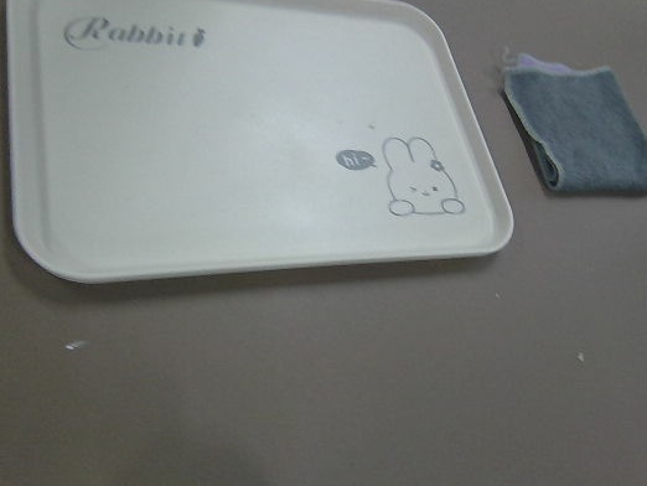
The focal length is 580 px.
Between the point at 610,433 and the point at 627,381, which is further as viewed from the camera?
the point at 627,381

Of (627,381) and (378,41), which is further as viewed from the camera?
(378,41)

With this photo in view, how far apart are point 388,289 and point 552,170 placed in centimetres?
18.3

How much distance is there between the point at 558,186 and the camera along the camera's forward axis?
1.428ft

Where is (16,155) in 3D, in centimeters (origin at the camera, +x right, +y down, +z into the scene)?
(-16.3, -4.6, 31.2)

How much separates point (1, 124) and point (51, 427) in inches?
6.68

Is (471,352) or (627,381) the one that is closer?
(471,352)

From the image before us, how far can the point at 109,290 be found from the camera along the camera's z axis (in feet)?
0.988

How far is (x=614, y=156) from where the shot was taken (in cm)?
47.1

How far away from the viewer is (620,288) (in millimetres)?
420

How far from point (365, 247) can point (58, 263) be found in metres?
0.174

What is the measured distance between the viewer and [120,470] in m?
0.265

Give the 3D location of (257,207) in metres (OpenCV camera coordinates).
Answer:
(-0.040, -0.021, 0.351)

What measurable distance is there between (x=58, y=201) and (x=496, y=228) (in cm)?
27.9

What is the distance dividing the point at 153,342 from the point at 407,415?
14.4 centimetres

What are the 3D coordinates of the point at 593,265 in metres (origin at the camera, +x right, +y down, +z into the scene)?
(0.199, 0.017, 0.422)

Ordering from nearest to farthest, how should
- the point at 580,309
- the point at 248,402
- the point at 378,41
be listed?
the point at 248,402 → the point at 580,309 → the point at 378,41

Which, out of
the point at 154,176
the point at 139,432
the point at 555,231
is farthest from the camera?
the point at 555,231

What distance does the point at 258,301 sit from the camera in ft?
1.065

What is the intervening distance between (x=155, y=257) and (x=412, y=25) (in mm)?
292

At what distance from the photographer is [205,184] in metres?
0.347

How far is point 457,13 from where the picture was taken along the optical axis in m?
0.507

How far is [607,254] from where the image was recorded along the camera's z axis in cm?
43.2
